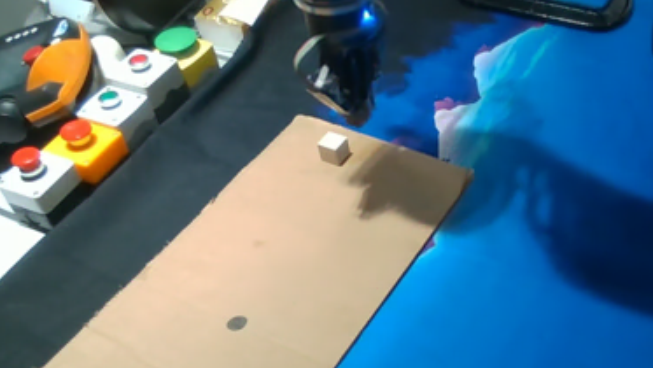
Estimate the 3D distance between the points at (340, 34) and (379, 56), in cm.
10.7
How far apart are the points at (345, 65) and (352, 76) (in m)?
0.016
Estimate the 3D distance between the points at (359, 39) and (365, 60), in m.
0.055
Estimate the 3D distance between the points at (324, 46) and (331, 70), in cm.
2.9
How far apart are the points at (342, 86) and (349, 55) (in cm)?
4.6
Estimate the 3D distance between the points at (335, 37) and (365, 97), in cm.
11.8
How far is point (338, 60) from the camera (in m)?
0.904
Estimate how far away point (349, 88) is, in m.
0.946
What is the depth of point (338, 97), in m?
0.928
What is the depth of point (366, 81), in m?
0.968
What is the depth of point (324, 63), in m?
0.908
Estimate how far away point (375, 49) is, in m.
0.971
